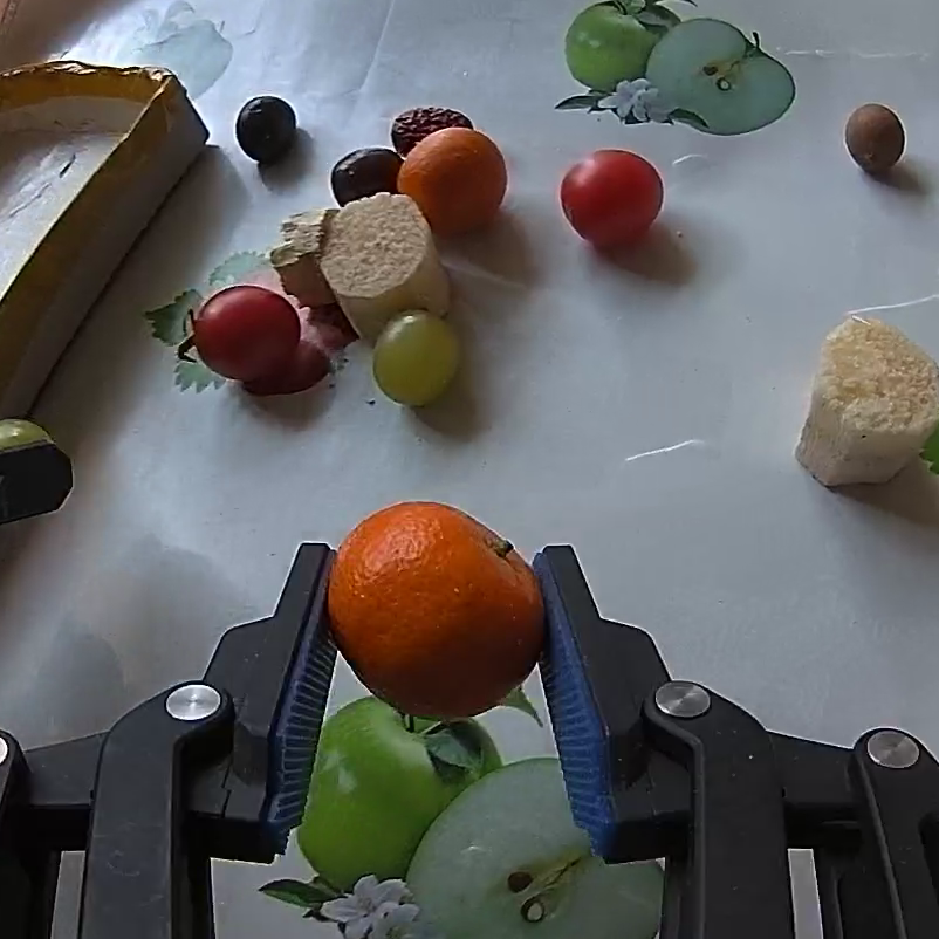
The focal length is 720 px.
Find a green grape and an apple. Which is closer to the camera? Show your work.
Green grape: pixel (415, 353), depth ≈ 19.6 cm
Apple: pixel (389, 770), depth ≈ 15.2 cm
Depths: 15.2 < 19.6
Closer: apple
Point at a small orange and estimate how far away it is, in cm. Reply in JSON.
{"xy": [434, 607], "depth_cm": 9.5}
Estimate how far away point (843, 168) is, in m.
0.210
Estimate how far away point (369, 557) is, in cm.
10.1
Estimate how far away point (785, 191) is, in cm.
21.2
